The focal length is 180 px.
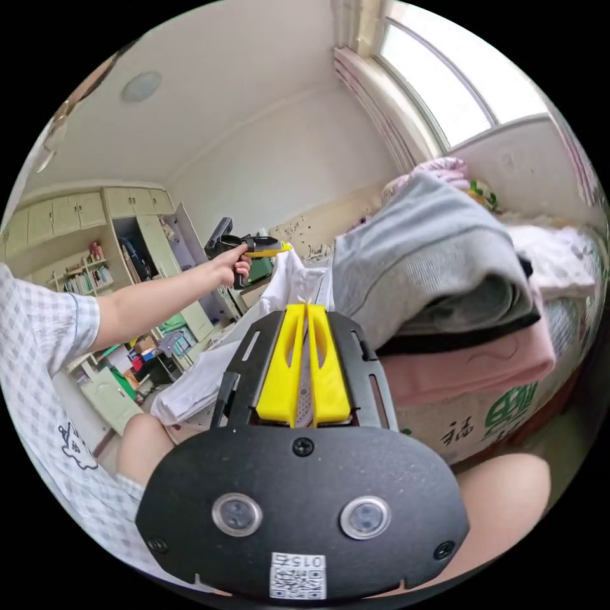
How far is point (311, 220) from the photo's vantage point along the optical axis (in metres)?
3.261

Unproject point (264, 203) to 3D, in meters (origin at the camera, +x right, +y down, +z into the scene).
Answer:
(-0.739, -2.239, 3.280)

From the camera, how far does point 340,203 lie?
3072mm

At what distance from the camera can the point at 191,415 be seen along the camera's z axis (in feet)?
1.704

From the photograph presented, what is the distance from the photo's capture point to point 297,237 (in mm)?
3414

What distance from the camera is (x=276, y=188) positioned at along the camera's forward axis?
3.138m

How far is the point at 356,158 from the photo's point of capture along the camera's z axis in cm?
265.3

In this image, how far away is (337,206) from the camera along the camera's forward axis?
3102 mm

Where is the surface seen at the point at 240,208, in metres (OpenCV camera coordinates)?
(-1.289, -2.210, 3.378)

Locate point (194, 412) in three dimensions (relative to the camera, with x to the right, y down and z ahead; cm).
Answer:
(-38.0, 35.9, 52.0)

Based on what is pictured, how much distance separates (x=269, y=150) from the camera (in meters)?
2.808

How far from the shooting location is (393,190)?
5.323 feet
